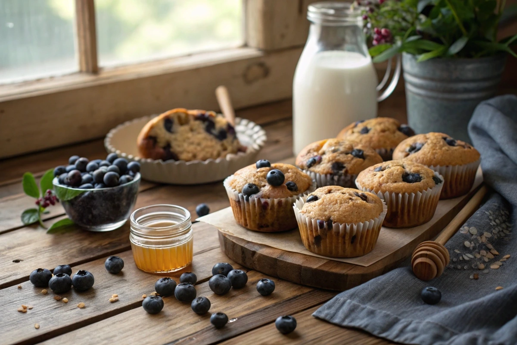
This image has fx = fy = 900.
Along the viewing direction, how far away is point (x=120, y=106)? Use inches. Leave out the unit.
44.2
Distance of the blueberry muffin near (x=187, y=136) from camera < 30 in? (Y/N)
N
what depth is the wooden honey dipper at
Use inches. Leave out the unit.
30.7
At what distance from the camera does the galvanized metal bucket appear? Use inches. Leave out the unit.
39.6
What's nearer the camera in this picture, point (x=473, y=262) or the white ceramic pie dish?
point (x=473, y=262)
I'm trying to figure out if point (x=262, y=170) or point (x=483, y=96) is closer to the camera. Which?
point (x=262, y=170)
